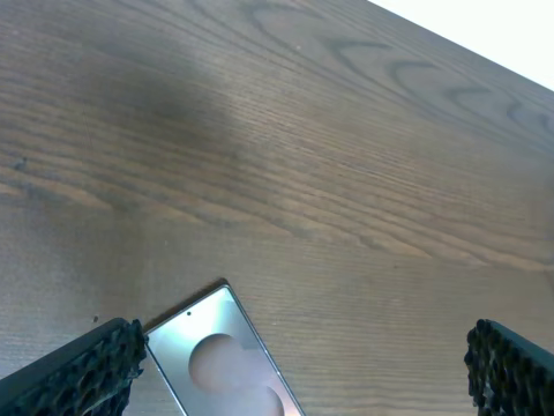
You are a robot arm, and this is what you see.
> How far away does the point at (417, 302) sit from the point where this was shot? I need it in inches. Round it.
16 inches.
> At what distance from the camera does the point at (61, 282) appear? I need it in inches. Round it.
11 inches.
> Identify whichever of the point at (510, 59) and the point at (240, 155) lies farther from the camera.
The point at (510, 59).
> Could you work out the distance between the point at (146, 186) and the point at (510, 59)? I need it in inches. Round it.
24 inches.
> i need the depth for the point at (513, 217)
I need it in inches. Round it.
20 inches.
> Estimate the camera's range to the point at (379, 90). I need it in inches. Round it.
18 inches.
